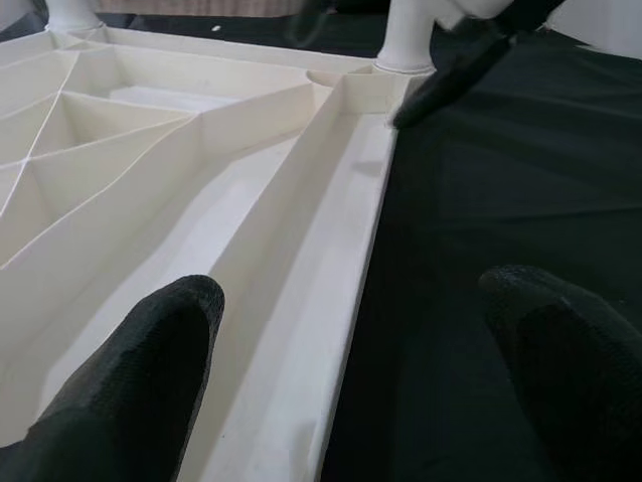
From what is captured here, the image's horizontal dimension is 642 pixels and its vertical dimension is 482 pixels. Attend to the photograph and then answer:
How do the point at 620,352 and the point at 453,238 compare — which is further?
the point at 453,238

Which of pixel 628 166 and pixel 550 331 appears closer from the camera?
pixel 550 331

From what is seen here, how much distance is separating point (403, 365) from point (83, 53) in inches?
15.03

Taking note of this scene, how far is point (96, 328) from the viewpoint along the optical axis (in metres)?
0.176

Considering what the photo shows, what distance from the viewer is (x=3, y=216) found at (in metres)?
0.190

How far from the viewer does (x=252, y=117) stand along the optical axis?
0.301 meters

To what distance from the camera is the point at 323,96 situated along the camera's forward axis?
0.328 meters

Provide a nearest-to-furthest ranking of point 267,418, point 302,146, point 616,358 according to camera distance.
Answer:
point 616,358 → point 267,418 → point 302,146

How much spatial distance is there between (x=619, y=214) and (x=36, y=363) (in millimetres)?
375

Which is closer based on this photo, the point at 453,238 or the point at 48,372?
the point at 48,372

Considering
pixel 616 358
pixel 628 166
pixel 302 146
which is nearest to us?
pixel 616 358

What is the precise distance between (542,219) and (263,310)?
229 millimetres

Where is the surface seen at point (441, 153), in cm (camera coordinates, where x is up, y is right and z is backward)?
(8.1, 11.2, -37.9)

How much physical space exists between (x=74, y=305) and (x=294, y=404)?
110 millimetres

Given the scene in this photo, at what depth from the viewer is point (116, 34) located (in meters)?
0.410

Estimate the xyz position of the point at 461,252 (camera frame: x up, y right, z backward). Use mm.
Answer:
(-7, 95, -277)

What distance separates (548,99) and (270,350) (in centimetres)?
45.3

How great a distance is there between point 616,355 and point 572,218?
0.283 meters

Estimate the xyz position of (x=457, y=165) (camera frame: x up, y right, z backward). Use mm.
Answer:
(67, 121, -363)

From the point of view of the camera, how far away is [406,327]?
0.740 feet

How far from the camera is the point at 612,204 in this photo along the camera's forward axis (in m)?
0.319

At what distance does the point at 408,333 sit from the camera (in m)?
0.222

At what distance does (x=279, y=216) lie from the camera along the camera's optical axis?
222 mm
